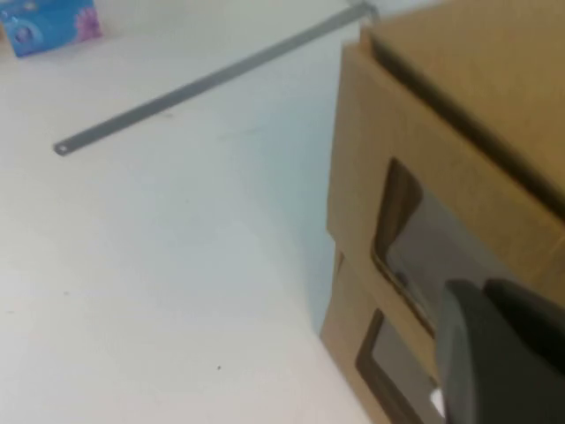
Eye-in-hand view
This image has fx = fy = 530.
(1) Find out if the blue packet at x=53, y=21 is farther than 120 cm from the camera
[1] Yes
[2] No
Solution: 2
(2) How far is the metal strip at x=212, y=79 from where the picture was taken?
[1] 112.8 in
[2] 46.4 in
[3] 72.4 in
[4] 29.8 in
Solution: 4
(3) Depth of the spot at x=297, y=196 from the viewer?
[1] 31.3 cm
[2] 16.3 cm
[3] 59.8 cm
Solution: 3
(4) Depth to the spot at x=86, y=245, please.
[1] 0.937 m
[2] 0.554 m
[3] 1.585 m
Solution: 2
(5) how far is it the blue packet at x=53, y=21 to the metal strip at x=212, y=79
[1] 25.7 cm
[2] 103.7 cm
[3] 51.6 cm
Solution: 1
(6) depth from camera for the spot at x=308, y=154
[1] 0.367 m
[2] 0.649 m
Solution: 2
